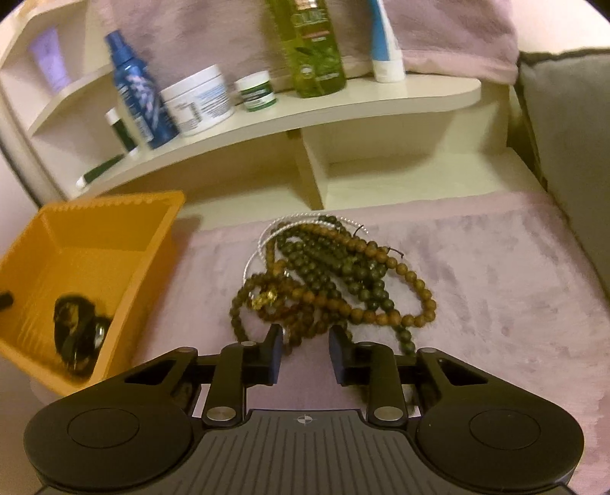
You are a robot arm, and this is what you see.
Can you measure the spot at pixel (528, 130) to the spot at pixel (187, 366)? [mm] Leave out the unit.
342
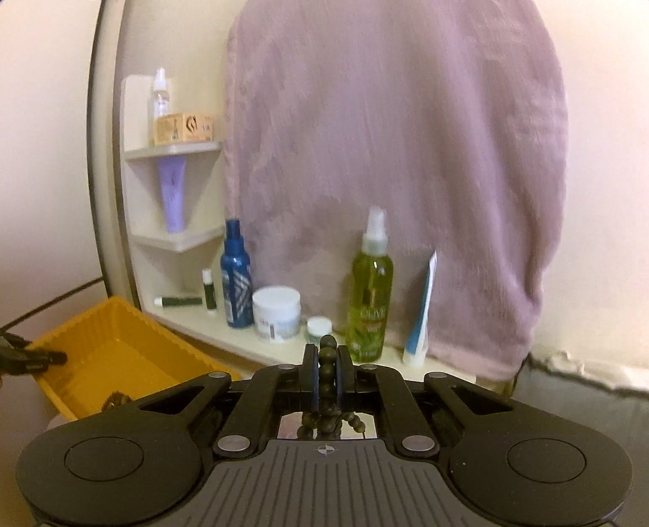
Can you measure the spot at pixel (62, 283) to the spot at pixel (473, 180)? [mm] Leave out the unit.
711
